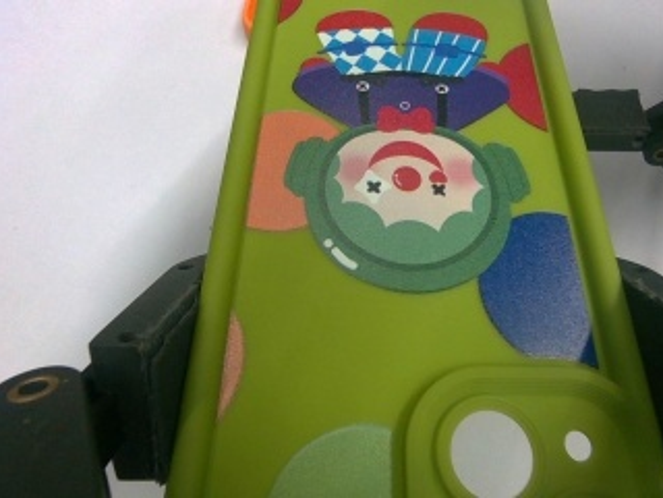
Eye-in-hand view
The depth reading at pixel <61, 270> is 187 mm.
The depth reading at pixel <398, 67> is 94 mm.
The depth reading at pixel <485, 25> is 99 mm.
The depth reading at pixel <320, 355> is 69 mm.
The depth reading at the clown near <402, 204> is 80 mm.
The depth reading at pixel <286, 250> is 77 mm.
